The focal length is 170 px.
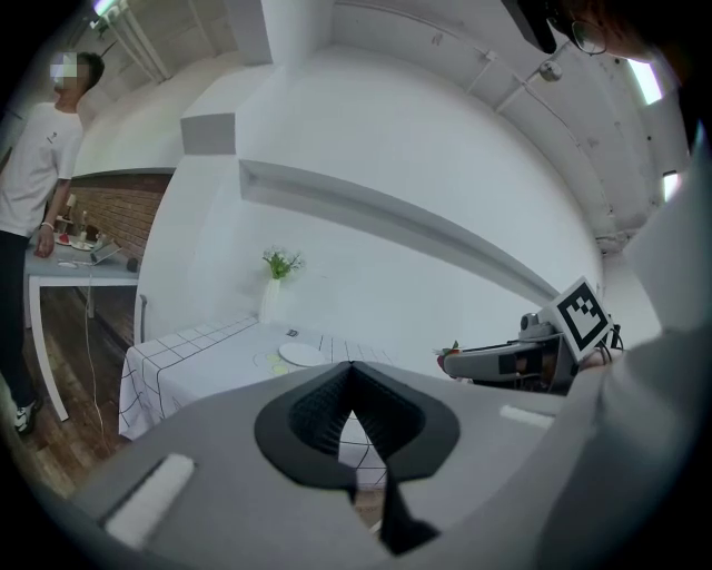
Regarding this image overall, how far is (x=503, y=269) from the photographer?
1006mm

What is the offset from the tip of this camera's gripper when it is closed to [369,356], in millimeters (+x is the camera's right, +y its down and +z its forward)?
(59, 271, 598)

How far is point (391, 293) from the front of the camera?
878 mm

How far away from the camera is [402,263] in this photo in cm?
88.7

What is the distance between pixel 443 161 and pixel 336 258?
0.812 m

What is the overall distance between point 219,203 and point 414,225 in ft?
3.336

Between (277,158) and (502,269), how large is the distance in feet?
5.164

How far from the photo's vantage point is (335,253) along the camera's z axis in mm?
839

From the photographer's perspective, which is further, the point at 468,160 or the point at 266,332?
the point at 468,160

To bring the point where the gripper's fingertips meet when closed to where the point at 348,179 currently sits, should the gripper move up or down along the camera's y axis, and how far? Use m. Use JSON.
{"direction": "up", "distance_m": 0.524}

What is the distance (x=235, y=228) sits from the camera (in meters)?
0.767

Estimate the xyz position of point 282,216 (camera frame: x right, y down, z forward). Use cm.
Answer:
(-37.9, -35.1, 80.2)

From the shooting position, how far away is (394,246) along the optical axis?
88.1 centimetres

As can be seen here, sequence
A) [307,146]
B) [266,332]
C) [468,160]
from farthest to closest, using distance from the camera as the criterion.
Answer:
[468,160]
[307,146]
[266,332]

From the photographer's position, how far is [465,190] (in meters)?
0.771

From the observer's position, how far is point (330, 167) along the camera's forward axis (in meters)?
0.677

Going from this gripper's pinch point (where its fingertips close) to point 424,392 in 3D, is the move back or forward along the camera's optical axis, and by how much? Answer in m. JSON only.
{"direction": "back", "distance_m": 0.050}

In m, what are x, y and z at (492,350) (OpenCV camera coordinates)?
(0.135, 0.065, 0.132)

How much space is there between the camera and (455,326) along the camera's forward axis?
0.939m

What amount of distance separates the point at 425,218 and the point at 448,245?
24.9 cm

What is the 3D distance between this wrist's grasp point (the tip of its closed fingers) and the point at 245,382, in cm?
34.8

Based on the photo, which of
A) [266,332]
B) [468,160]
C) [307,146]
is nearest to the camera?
[266,332]

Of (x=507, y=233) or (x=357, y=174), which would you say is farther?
(x=507, y=233)

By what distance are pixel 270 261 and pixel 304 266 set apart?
17.6 centimetres

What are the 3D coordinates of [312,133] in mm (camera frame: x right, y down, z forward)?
(-215, -762, 666)

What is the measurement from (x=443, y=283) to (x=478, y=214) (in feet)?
1.483

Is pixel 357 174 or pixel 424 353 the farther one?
pixel 424 353
